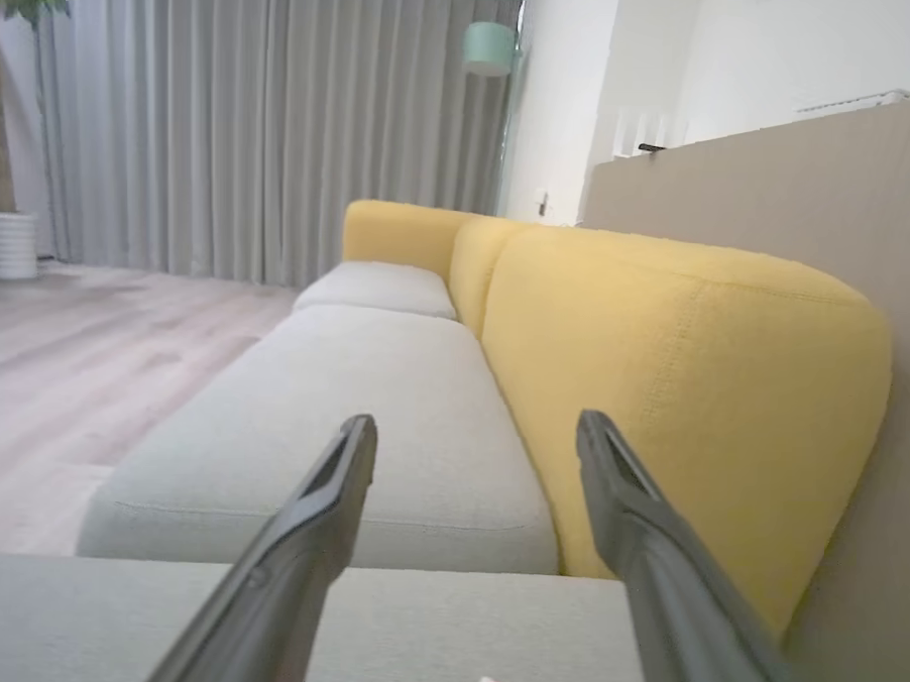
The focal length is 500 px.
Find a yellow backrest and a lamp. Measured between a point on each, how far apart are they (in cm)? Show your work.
Yellow backrest: pixel (722, 346), depth ≈ 50.2 cm
Lamp: pixel (489, 38), depth ≈ 267.3 cm
Offset in the image plane ≈ 186.7 cm
Depth offset = 267.3 − 50.2 = 217.1 cm
Straight-line distance = √(offset in the image plane² + depth offset²) = √(186.7² + 217.1²) = 286.3 cm
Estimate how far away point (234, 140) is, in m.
3.126
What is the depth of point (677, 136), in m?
1.598
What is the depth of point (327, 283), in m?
1.911
